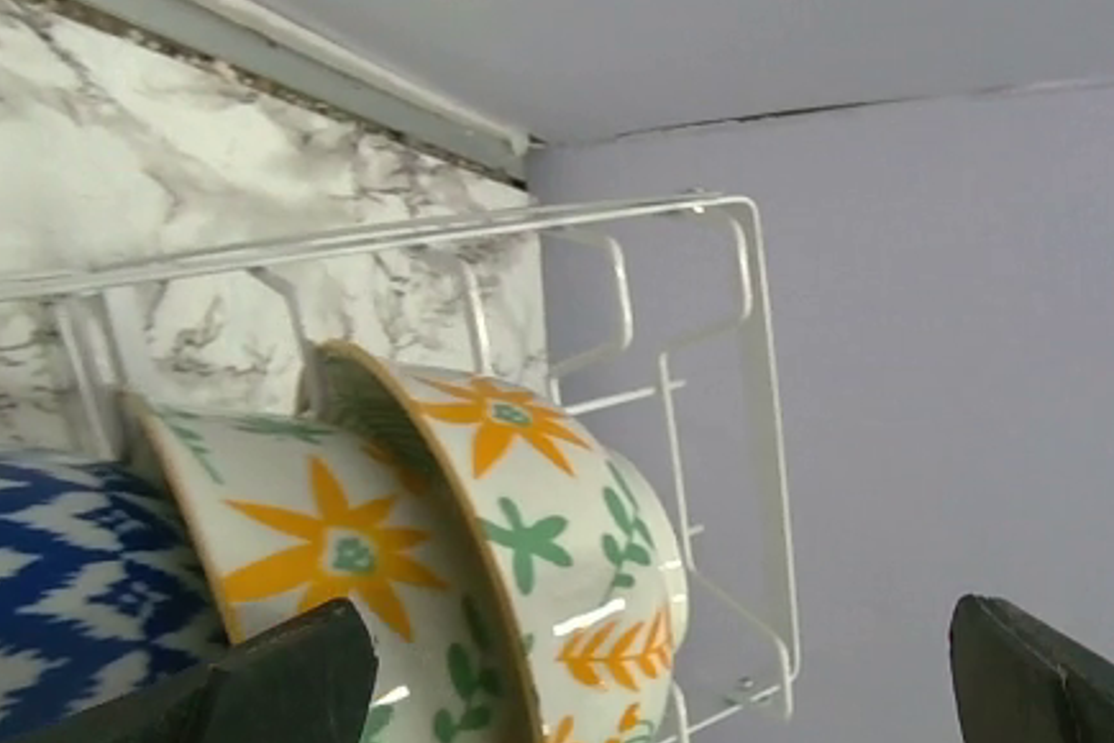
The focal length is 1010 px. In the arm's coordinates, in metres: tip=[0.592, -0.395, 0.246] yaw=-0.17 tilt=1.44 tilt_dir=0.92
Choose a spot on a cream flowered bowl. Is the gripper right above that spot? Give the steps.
Cream flowered bowl: pixel (306, 516)
Where the gripper would land: (500, 621)
Error right in the image ≈ -0.009 m
Error up in the image ≈ 0.017 m
Image right, in the arm's axes = (cos(yaw), sin(yaw)) = (cos(-0.17), sin(-0.17)) = (0.986, -0.169)
Image up, in the arm's axes = (-sin(yaw), cos(yaw)) = (0.169, 0.986)
Move = error right * image right + error up * image up = -0.009 * (0.986, -0.169) + 0.017 * (0.169, 0.986) = (-0.006, 0.018) m
Goal = tip + move = (0.592, -0.395) + (-0.006, 0.018) = (0.586, -0.377) m
Distance to move = sqrt((-0.006)^2 + 0.018^2) = 0.019 m
Lined up (within 0.02 m)? 0.019 < 0.02, so yes
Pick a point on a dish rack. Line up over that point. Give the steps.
Dish rack: pixel (78, 298)
Where the gripper would land: (500, 621)
Error right in the image ≈ 0.085 m (measured in the arm's xy plane; from this camera angle, the point appears left of the landing spot)
Error up in the image ≈ 0.110 m
Image right, in the arm's axes = (cos(yaw), sin(yaw)) = (cos(-0.17), sin(-0.17)) = (0.986, -0.169)
Image up, in the arm's axes = (-sin(yaw), cos(yaw)) = (0.169, 0.986)
Move = error right * image right + error up * image up = 0.085 * (0.986, -0.169) + 0.110 * (0.169, 0.986) = (0.102, 0.094) m
Goal = tip + move = (0.592, -0.395) + (0.102, 0.094) = (0.694, -0.301) m
Distance to move = sqrt(0.102^2 + 0.094^2) = 0.139 m
Lined up to begin with (within 0.02 m)? 0.139 >= 0.02, so no
